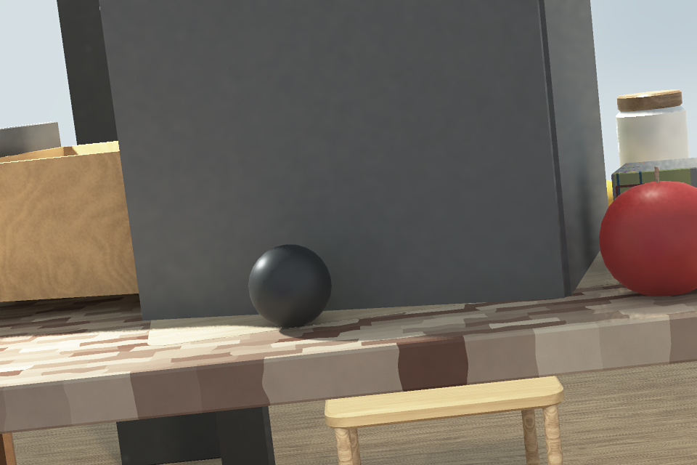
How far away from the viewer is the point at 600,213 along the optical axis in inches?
41.01

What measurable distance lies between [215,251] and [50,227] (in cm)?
15.6

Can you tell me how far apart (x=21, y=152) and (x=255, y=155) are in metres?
0.372

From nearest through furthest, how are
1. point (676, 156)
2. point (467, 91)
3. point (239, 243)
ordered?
point (467, 91) < point (239, 243) < point (676, 156)

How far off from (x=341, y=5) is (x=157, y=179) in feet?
0.627

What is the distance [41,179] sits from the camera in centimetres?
98.0

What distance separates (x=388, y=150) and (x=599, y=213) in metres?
0.255

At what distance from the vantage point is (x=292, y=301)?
82.0 cm

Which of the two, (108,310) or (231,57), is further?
(108,310)

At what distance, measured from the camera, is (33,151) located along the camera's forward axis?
3.919 feet

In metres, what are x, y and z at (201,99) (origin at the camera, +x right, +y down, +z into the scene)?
(-0.107, -0.097, 0.899)

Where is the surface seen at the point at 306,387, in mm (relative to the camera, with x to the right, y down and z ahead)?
(-26, 95, 761)

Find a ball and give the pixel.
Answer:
(290, 285)

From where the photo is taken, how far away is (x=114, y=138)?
3.511 m

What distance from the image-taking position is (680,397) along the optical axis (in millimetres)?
3702

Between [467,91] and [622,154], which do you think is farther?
[622,154]

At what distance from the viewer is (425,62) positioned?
2.776ft

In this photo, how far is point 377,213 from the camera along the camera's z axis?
873 mm
